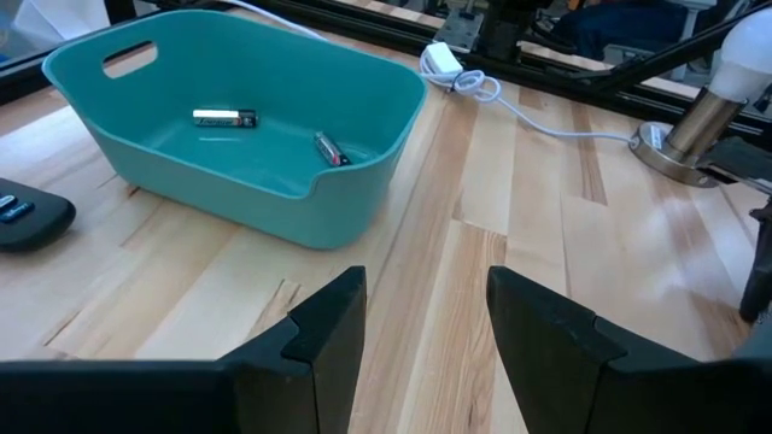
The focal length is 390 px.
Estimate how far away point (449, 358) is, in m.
0.21
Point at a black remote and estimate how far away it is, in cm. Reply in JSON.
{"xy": [36, 212], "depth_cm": 21.2}
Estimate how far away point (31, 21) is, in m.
1.54
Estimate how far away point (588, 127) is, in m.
0.44
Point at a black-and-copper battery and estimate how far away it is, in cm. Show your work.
Pixel: (208, 118)
Edge pixels: (193, 118), (256, 118)
Size in pixels = 256 - 193 = 63 px
True size ≈ 4.9 cm
Distance = focal length · true size / size in pixels = 390 · 4.9 / 63 = 30.3 cm
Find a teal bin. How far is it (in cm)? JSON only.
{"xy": [344, 98], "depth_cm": 30.2}
